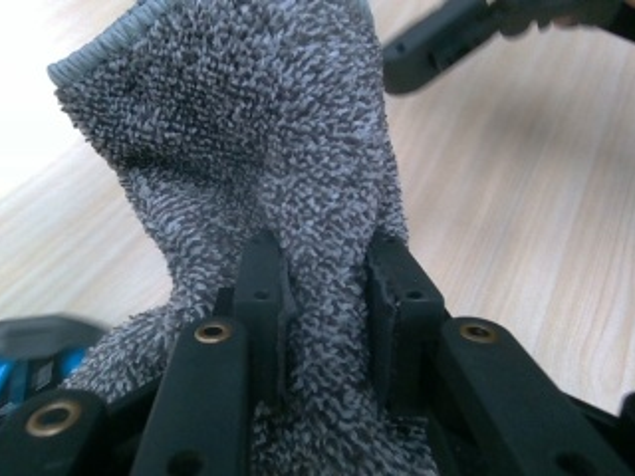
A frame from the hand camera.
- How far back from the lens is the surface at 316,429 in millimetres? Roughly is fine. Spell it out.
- Seventy-seven millimetres.
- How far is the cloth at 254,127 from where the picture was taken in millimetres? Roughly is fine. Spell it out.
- Eighty-eight millimetres.
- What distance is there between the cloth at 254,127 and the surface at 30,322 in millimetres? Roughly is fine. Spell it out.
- One hundred fifteen millimetres.
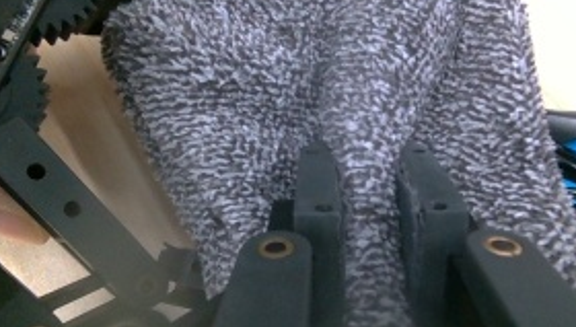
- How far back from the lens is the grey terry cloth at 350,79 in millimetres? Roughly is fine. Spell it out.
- Ninety-seven millimetres.
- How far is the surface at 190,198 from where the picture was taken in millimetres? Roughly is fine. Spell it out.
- Ninety-eight millimetres.
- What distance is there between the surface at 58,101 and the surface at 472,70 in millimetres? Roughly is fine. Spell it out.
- One hundred fifty millimetres.
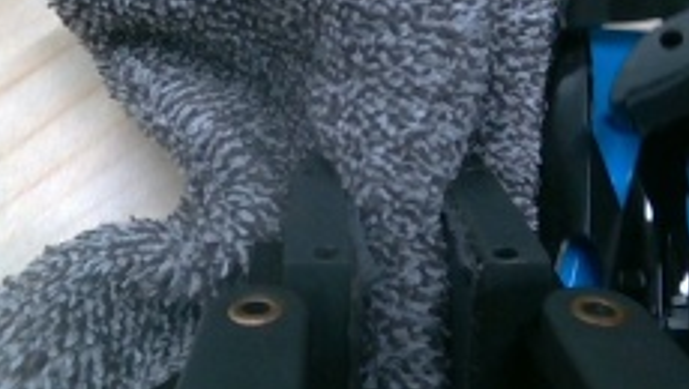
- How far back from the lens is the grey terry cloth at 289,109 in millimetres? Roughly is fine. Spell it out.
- Ninety-eight millimetres.
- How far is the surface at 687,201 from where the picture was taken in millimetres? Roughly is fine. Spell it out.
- One hundred twelve millimetres.
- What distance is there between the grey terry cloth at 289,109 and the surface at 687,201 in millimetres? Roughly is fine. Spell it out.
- Sixty-nine millimetres.
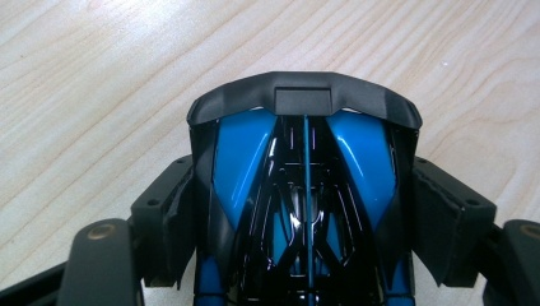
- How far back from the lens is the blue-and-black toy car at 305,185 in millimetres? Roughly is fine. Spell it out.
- Seventy-five millimetres.
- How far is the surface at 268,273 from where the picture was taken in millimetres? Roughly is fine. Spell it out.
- Seventy-one millimetres.
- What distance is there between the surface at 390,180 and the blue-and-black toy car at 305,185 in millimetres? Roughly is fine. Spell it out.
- Twenty-three millimetres.
